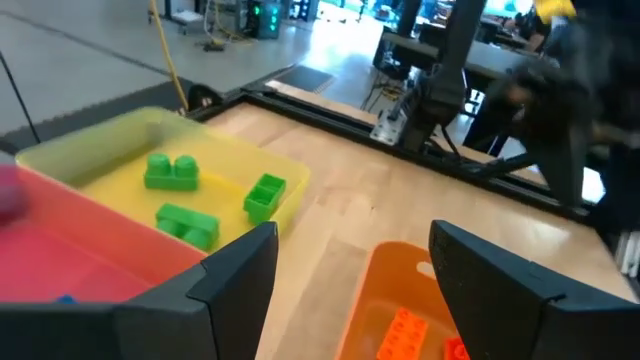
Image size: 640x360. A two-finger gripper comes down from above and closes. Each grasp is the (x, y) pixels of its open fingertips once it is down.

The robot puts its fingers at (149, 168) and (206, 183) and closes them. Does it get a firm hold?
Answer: Yes

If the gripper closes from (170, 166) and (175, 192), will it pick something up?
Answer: Yes

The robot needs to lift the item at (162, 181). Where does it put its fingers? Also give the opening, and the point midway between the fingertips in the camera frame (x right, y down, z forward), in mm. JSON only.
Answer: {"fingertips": [[136, 175], [207, 186]], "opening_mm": 89, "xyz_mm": [-194, -3, 416]}

